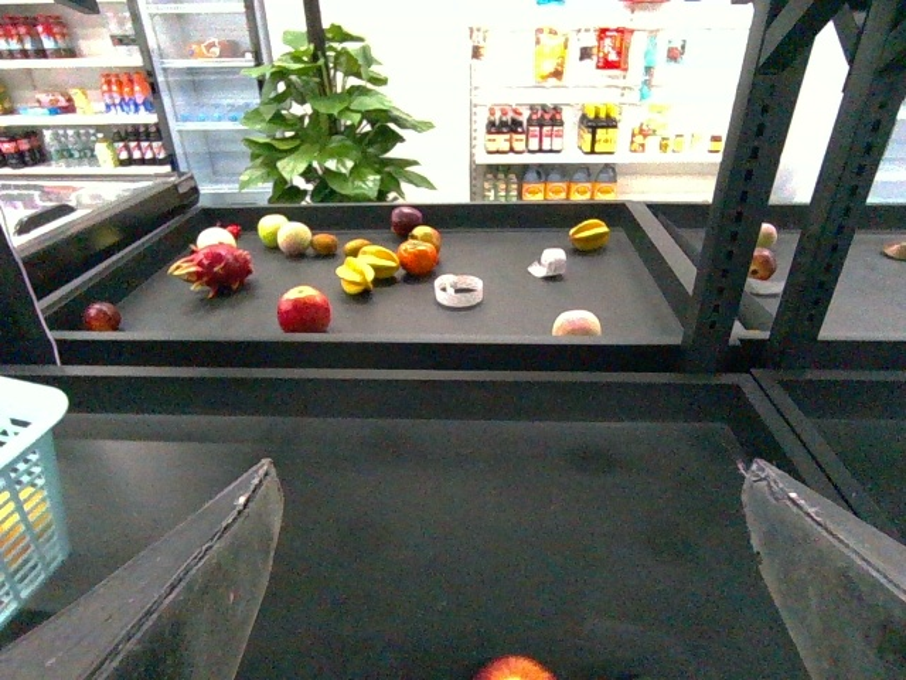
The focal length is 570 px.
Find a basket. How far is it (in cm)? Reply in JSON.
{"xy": [21, 483], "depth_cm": 47.6}
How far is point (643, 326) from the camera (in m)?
1.04
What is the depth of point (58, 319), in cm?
102.1
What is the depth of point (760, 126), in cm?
62.8
